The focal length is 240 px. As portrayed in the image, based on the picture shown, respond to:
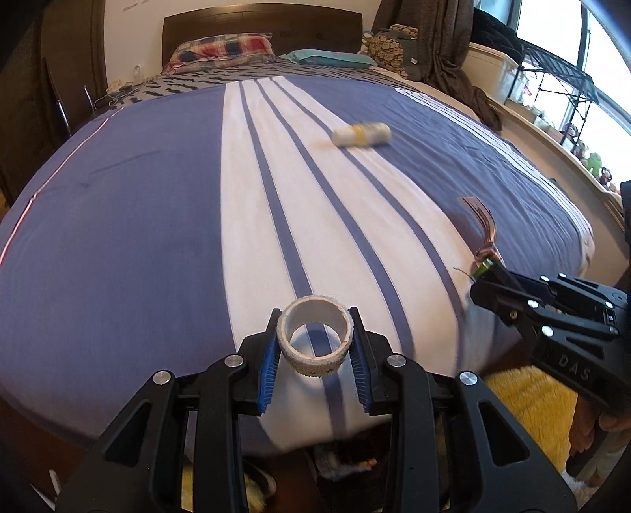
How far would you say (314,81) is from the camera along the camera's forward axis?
623 millimetres

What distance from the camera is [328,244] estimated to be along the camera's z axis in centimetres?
17.5

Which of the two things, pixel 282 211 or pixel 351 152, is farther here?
pixel 351 152

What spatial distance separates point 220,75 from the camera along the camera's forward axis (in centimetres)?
80.9

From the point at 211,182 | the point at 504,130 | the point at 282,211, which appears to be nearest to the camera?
the point at 282,211

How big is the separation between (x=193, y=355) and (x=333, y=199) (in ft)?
0.540

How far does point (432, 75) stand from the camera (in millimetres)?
1058

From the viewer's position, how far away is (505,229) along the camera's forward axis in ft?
0.700

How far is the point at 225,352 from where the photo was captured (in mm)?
121

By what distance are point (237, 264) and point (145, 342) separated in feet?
0.267

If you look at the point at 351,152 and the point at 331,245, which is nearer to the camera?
the point at 331,245

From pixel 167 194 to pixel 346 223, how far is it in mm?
176

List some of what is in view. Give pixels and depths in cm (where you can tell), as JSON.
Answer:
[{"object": "white tape roll", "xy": [314, 339], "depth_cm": 13.2}, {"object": "yellow rug", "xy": [529, 402]}]

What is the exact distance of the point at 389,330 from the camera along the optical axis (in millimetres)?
139

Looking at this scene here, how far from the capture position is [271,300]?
143mm

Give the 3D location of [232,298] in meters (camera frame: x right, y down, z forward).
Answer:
(-0.052, 0.027, 0.141)

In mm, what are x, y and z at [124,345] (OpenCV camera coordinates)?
(-122, 57, 111)

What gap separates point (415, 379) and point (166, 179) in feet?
0.917
